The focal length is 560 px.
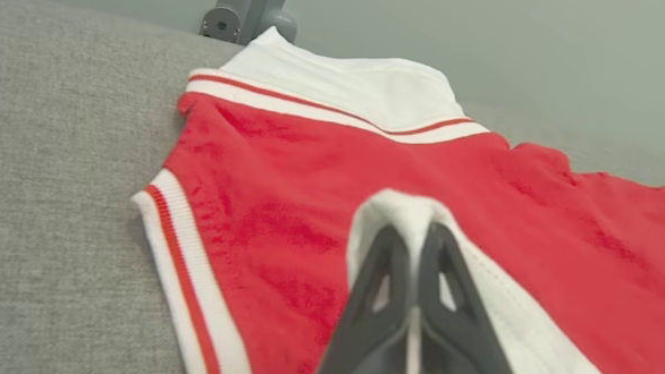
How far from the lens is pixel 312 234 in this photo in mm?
183

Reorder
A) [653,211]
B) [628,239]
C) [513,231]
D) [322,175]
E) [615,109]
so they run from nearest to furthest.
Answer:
[322,175], [513,231], [628,239], [653,211], [615,109]

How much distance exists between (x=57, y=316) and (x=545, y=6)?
67.6cm

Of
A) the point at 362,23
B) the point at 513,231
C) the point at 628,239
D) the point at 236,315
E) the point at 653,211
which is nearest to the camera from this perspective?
the point at 236,315

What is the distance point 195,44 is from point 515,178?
0.173 m

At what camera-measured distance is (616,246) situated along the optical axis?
264 millimetres

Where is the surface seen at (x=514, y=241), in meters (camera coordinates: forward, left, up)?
(0.237, -0.081, -0.024)

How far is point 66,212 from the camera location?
0.167 metres

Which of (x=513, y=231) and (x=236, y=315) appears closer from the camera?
(x=236, y=315)

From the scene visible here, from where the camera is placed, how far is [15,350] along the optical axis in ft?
0.437

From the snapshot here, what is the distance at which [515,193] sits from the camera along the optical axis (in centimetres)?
27.0

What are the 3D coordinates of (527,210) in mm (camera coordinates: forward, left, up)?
(262, -95, -11)

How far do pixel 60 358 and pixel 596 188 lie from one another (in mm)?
280

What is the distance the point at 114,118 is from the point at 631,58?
30.37 inches

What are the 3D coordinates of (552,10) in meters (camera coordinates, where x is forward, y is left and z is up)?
(0.679, -0.277, 0.223)

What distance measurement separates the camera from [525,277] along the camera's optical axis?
22.3 cm

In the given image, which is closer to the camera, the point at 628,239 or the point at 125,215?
the point at 125,215

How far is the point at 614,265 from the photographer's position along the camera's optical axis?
0.837ft

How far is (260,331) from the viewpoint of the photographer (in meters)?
0.156

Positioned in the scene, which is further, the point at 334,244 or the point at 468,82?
the point at 468,82

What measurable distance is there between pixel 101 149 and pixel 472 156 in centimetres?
16.9

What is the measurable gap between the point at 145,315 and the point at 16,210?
0.047 meters

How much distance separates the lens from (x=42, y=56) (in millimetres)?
220
